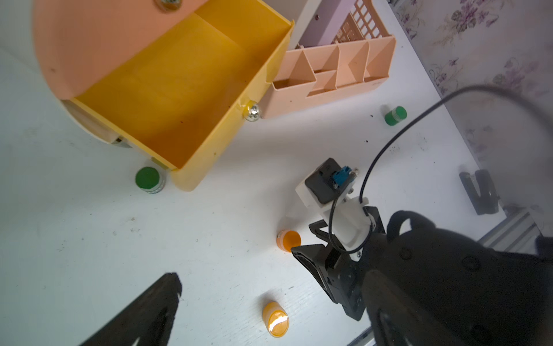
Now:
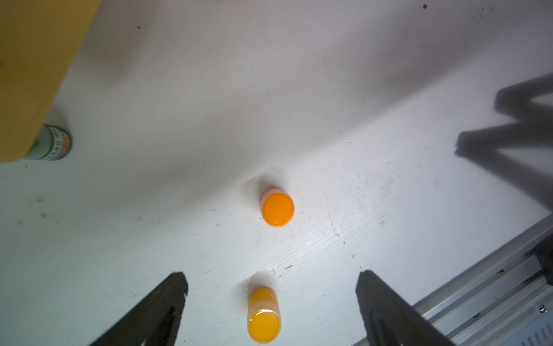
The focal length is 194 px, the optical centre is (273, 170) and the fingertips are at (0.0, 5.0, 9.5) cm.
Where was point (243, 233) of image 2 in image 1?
[264, 259]
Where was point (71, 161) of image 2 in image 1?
[162, 195]
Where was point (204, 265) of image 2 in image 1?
[235, 280]
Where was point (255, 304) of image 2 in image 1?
[268, 313]
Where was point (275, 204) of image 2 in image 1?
[290, 238]
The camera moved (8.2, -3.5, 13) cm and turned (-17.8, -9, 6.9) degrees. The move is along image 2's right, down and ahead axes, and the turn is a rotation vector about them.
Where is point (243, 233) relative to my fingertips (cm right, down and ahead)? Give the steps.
Same point in image 1: (264, 259)
Lens distortion: small
With the camera's turn undone = (264, 259) rotated by (17.8, 9, -6.9) degrees = (301, 192)
Parallax in x = 301 - 243 = 58 px
Pixels from centre = 301 - 273 = 28 px
Depth = (focal length × move right - pixels from centre × move ahead) / parallax = (194 × 8.2 - 28 × 13) / 58 = (1590.8 - 364) / 58 = 1226.8 / 58 = 21.2 cm
Right of the camera ≈ -3.2 cm
Down from the camera ≈ 6.4 cm
From the fingertips = (right, down, depth) - fingertips = (-3.2, 6.4, 21.2) - (0.0, 5.0, 9.5) = (-3.2, 1.4, 11.7) cm
Is that point where the fingertips would close? no
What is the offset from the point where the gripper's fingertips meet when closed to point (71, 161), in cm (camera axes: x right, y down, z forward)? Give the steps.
Same point in image 1: (162, 195)
Lens distortion: small
With the camera's turn undone = (162, 195) rotated by (17.8, 9, -6.9) degrees = (200, 145)
Parallax in x = 200 - 71 = 129 px
Pixels from centre = 200 - 273 = -73 px
Depth = (focal length × move right - pixels from centre × move ahead) / parallax = (194 × 8.2 - (-73) × 13) / 129 = (1590.8 - (-949)) / 129 = 2539.8 / 129 = 19.7 cm
Right of the camera = (x - centre x) × depth / focal length = (71 - 273) × 19.7 / 194 = -20.5 cm
Down from the camera = (y - centre y) × depth / focal length = (161 - 170) × 19.7 / 194 = -0.9 cm
From the fingertips = (right, down, depth) - fingertips = (-20.5, -0.9, 19.7) - (0.0, 5.0, 9.5) = (-20.5, -5.9, 10.2) cm
Is that point where the fingertips would close? no
